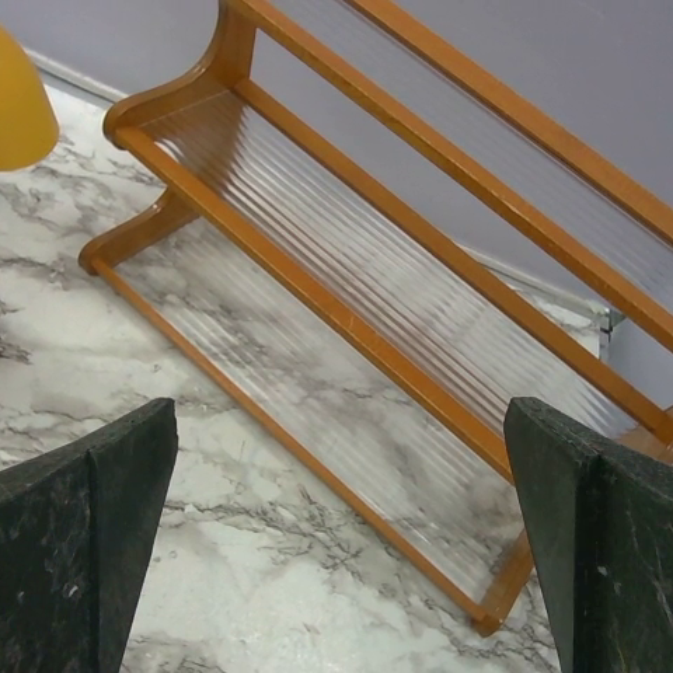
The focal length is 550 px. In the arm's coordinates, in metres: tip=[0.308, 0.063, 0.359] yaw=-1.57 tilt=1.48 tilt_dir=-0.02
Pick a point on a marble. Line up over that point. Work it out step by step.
Marble: pixel (269, 578)
Where the gripper would land: (227, 607)
Error right in the image ≈ 0.031 m
Error up in the image ≈ 0.023 m
Image right, in the arm's axes = (cos(yaw), sin(yaw)) = (cos(-1.57), sin(-1.57)) = (0.001, -1.000)
Image up, in the arm's axes = (-sin(yaw), cos(yaw)) = (1.000, 0.001)
Move = error right * image right + error up * image up = 0.031 * (0.001, -1.000) + 0.023 * (1.000, 0.001) = (0.023, -0.031) m
Goal = tip + move = (0.308, 0.063) + (0.023, -0.031) = (0.331, 0.032) m
Distance to move = sqrt(0.023^2 + (-0.031)^2) = 0.039 m
Lined up already (within 0.02 m)? 0.039 >= 0.02, so no
